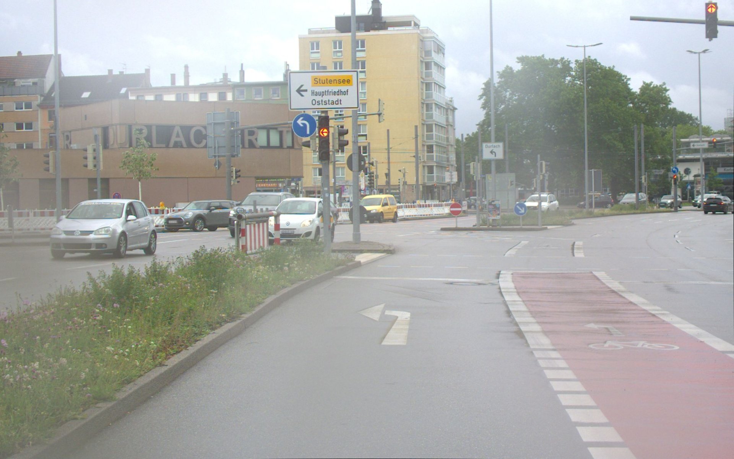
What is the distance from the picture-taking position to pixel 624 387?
34.6 feet

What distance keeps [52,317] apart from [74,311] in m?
0.46

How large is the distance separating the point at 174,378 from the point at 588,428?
11.2 feet

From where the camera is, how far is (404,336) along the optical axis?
1419cm

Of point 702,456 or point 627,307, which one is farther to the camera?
point 627,307

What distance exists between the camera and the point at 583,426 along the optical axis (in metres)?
8.72

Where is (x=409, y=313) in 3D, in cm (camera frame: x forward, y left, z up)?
(1718, -59, -116)

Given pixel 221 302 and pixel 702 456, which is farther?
pixel 221 302

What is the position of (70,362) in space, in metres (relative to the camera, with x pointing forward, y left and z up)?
(10.26, 2.31, -1.07)

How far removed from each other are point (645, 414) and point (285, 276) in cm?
1082

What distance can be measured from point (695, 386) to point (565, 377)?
1.12 metres

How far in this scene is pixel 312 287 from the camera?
20.1m

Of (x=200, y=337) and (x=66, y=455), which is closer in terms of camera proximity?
(x=66, y=455)

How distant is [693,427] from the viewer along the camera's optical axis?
876 centimetres

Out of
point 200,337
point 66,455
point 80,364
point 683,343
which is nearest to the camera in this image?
point 66,455

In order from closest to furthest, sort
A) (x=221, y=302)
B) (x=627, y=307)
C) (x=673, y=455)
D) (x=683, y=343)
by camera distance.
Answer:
(x=673, y=455) < (x=683, y=343) < (x=221, y=302) < (x=627, y=307)

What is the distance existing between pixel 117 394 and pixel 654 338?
7.18 meters

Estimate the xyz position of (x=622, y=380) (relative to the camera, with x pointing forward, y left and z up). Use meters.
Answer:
(11.06, -2.17, -1.30)

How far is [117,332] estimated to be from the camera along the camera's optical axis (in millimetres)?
12421

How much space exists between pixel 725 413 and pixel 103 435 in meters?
4.43

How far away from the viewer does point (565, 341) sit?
13.7m

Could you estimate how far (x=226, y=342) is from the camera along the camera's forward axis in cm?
1275

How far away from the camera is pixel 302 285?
19735 mm
